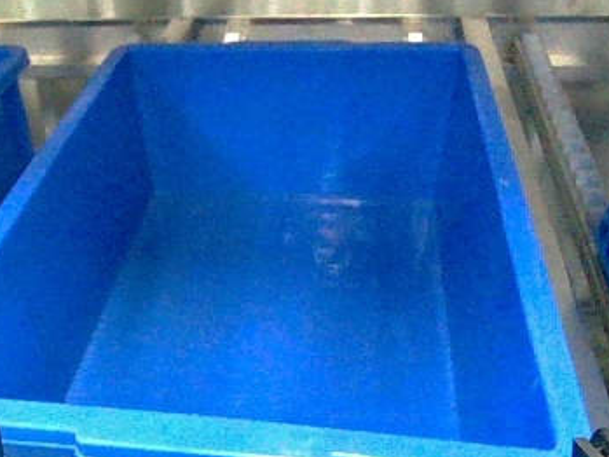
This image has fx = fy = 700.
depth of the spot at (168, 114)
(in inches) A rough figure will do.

30 inches

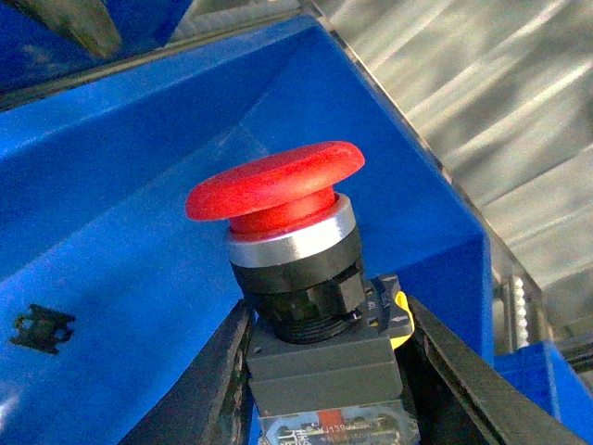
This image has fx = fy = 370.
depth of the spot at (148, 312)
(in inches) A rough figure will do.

13 inches

